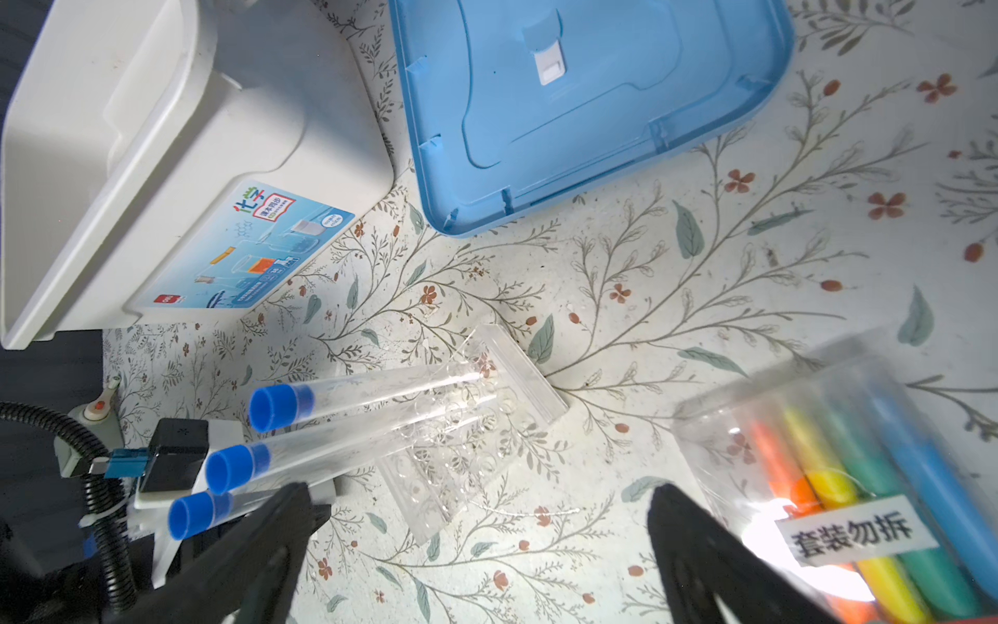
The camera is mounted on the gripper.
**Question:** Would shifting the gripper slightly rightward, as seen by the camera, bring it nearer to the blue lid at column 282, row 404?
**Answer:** No

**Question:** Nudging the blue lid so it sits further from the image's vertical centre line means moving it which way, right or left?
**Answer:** Left

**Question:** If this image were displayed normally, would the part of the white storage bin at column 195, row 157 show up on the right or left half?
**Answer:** Left

